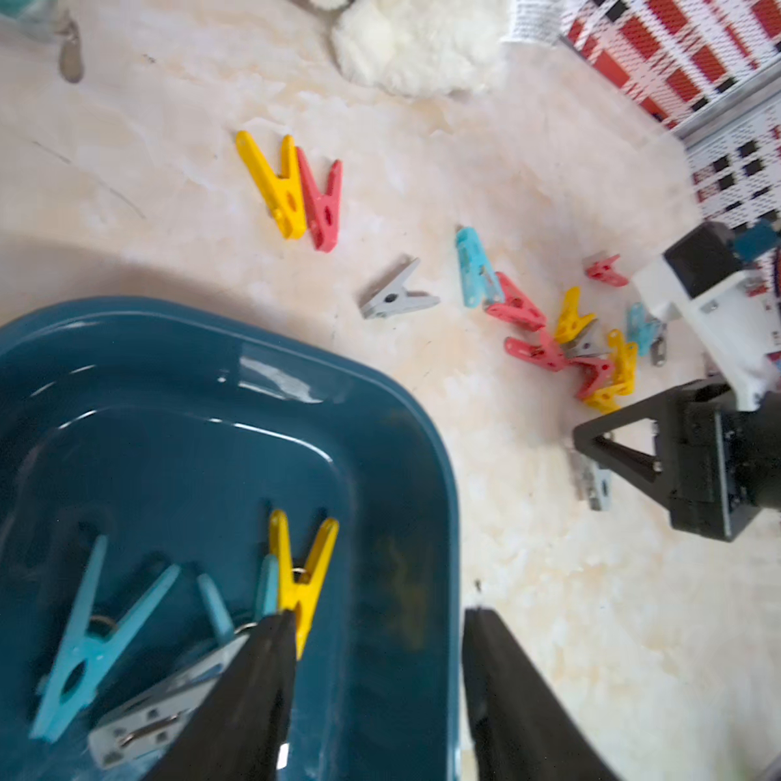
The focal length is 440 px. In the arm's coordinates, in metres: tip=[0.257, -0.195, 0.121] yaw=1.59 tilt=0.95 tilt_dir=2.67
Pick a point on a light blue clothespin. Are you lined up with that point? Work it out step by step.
Light blue clothespin: at (78, 667)
Spot straight below the gripper: (233, 591)
Error right in the image ≈ -0.050 m
Error up in the image ≈ -0.019 m
Image right, in the arm's axes = (cos(yaw), sin(yaw)) = (cos(1.59), sin(1.59)) = (-0.019, 1.000)
Image up, in the arm's axes = (-sin(yaw), cos(yaw)) = (-1.000, -0.019)
Move = error right × image right + error up × image up = -0.050 × (-0.019, 1.000) + (-0.019) × (-1.000, -0.019) = (0.020, -0.050) m
Target = tip + move = (0.257, -0.195) + (0.020, -0.050) = (0.277, -0.245) m
Distance to move = √(0.020² + (-0.050)²) = 0.054 m
Lined up (within 0.02 m)? 0.054 ≥ 0.02, so no
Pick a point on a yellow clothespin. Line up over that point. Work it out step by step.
Yellow clothespin: at (302, 580)
Spot straight below the gripper: (233, 591)
Error right in the image ≈ 0.027 m
Error up in the image ≈ 0.003 m
Image right, in the arm's axes = (cos(yaw), sin(yaw)) = (cos(1.59), sin(1.59)) = (-0.019, 1.000)
Image up, in the arm's axes = (-sin(yaw), cos(yaw)) = (-1.000, -0.019)
Move = error right × image right + error up × image up = 0.027 × (-0.019, 1.000) + 0.003 × (-1.000, -0.019) = (-0.004, 0.027) m
Target = tip + move = (0.257, -0.195) + (-0.004, 0.027) = (0.253, -0.168) m
Distance to move = √((-0.004)² + 0.027²) = 0.027 m
Lined up already (within 0.02 m)? 0.027 ≥ 0.02, so no
